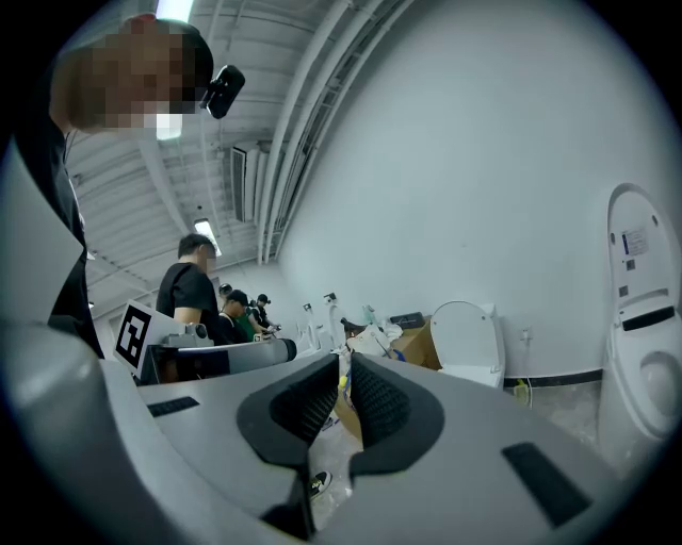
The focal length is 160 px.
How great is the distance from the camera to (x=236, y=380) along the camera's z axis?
0.061m

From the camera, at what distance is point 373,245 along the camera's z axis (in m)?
1.460

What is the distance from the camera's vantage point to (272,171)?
163.1 centimetres

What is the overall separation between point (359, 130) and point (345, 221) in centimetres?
89.6

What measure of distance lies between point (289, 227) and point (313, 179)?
1431 mm

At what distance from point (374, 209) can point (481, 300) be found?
1.053 meters

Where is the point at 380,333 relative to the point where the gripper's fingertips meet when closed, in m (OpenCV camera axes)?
(0.256, 0.338, 0.890)

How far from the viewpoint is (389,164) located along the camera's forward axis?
3.432 feet

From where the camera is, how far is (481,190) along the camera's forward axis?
2.125ft

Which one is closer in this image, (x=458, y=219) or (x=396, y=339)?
(x=458, y=219)

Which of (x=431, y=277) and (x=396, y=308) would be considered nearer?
(x=431, y=277)

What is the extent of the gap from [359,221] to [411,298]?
33.65 inches

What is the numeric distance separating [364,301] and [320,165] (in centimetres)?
171.6

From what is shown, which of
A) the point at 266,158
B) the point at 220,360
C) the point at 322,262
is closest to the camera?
the point at 220,360

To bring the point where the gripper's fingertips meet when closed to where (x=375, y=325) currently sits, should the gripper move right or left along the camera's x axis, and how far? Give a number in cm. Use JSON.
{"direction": "right", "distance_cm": 22.7}

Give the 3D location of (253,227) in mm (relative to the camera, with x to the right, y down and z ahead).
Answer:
(-2019, -1050, 3290)

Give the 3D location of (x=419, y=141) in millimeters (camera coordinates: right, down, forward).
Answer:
(494, -856, 805)

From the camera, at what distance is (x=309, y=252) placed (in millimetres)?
2672

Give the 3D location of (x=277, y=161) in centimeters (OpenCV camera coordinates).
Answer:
(-77.9, -135.0, 162.5)

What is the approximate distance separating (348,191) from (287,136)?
1.077 meters

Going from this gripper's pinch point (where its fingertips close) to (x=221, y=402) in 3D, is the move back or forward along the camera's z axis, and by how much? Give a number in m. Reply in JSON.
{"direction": "back", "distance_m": 0.065}

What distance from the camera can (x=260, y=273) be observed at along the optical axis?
4.487 meters

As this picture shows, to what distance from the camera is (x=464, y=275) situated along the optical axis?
0.870 metres

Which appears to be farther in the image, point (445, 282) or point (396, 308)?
point (396, 308)

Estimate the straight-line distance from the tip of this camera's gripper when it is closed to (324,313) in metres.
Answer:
2.896

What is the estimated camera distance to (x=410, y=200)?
1.022 metres

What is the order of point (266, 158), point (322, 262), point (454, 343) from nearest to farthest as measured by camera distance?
1. point (454, 343)
2. point (266, 158)
3. point (322, 262)
